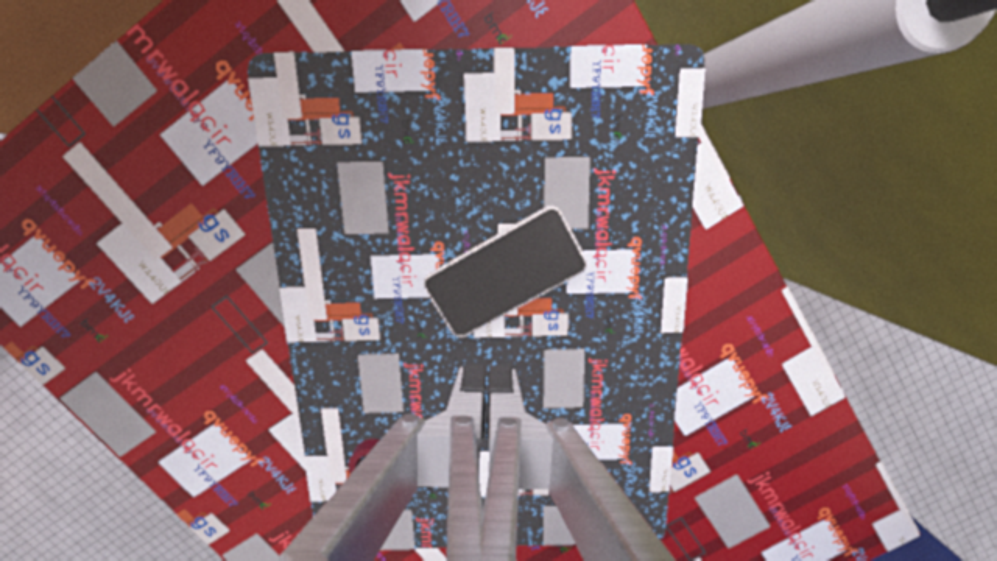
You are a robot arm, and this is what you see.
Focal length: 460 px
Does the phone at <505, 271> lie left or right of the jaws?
It's right for the phone at <505, 271>.

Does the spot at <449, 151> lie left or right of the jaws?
It's left for the spot at <449, 151>.

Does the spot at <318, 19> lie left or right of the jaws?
It's left for the spot at <318, 19>.

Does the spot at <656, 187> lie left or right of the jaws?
It's right for the spot at <656, 187>.

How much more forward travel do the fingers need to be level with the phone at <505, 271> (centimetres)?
29.4 cm forward.

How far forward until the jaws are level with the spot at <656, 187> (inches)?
Around 11.9 in to go.

